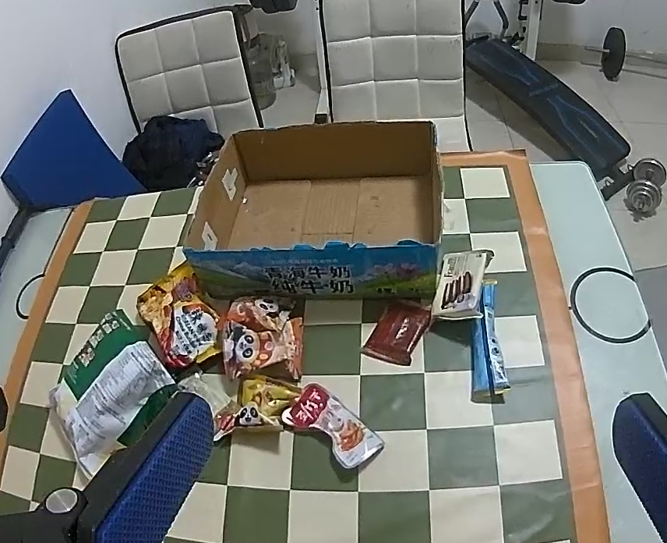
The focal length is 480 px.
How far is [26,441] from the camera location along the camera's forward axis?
58.8 cm

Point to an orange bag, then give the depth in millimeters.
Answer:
[179,318], 630 millimeters

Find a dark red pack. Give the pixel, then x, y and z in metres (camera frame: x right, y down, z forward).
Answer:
(401,330), at (0.086, 0.075, 0.605)

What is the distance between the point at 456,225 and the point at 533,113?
1364 mm

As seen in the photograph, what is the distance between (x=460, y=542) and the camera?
0.442m

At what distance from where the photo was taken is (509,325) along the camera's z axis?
23.23 inches

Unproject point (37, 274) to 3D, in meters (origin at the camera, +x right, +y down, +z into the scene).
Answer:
(-0.575, 0.009, 0.801)

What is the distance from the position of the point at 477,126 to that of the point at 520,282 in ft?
5.049

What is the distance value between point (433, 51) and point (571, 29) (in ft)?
4.941

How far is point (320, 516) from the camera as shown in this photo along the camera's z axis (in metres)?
0.487

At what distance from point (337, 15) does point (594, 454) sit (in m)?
1.172

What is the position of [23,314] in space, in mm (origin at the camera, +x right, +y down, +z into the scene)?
(-575, 79, 747)

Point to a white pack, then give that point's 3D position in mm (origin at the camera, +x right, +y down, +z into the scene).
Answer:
[461,285], at (162, 18, 595)

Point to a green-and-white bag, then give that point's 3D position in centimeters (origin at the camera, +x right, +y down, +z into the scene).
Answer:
(113,392), at (-27.4, 14.6, 53.3)

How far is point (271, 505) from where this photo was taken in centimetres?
50.1

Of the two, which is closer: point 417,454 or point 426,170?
point 417,454

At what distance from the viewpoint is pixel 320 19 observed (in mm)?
1168

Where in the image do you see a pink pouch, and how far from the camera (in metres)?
[339,424], 0.537 metres

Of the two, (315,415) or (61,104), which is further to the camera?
(61,104)

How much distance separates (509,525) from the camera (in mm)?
442

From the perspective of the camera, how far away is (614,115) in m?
1.925

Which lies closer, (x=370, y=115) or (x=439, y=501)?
(x=439, y=501)
